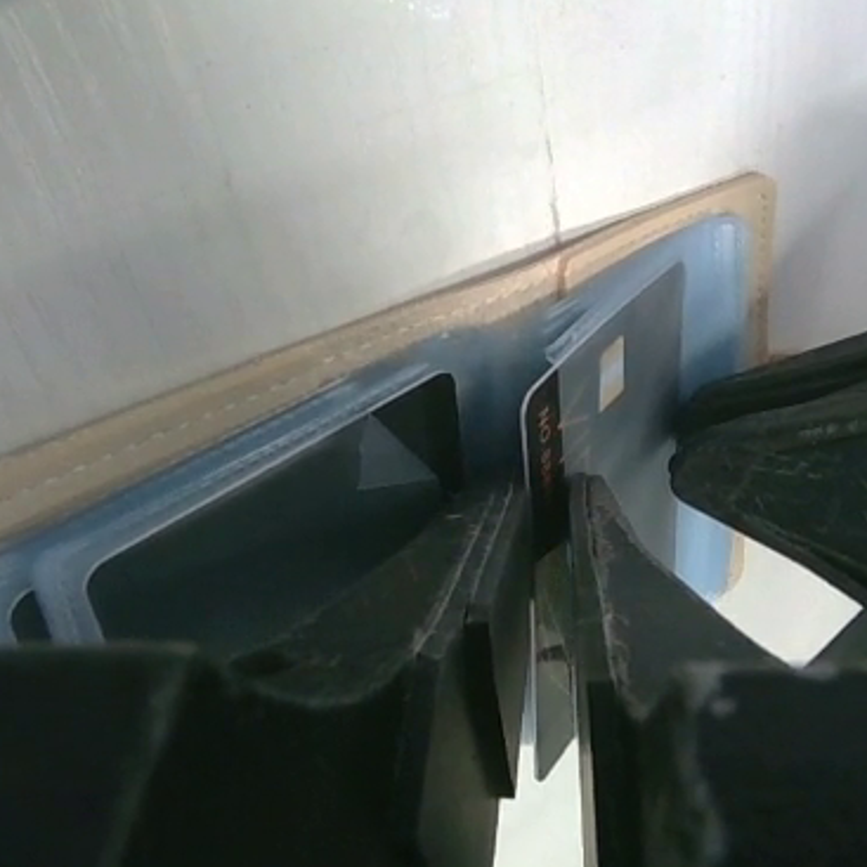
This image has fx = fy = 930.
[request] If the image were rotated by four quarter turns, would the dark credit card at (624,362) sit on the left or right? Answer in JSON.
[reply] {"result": "right"}
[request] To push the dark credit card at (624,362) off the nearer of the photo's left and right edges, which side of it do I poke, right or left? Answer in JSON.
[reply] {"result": "left"}
